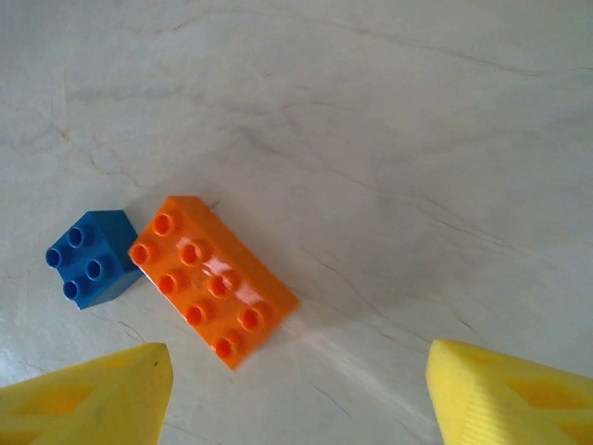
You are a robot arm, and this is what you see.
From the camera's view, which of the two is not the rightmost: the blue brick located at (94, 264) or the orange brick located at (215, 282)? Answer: The blue brick
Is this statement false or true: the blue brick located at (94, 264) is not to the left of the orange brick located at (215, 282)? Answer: False
